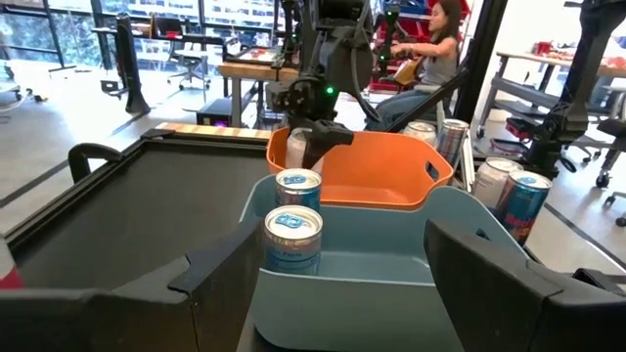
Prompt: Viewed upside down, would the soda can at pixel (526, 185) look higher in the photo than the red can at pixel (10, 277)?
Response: no

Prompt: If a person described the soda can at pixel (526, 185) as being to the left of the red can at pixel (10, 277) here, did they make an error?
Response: yes

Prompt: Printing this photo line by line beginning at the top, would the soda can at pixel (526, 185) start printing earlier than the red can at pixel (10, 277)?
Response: yes

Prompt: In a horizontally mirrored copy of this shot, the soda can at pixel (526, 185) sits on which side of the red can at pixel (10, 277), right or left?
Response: left

